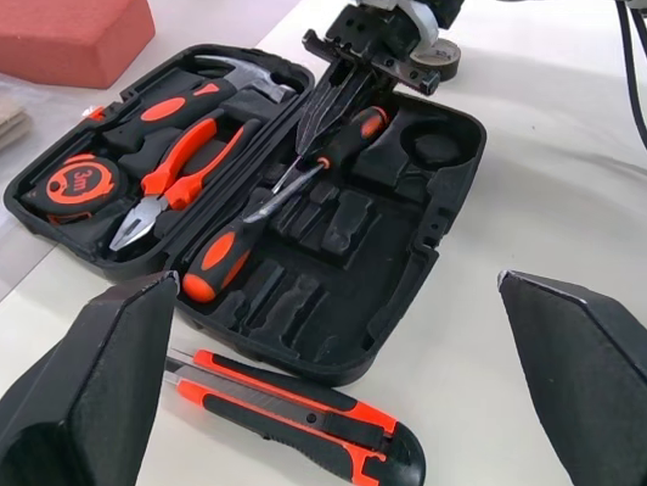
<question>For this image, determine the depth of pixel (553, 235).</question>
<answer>about 33.5 centimetres</answer>
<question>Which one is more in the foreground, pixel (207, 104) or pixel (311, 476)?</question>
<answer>pixel (311, 476)</answer>
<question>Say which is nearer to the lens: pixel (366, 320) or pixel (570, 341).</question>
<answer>pixel (570, 341)</answer>
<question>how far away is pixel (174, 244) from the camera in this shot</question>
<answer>about 29.5 centimetres</answer>
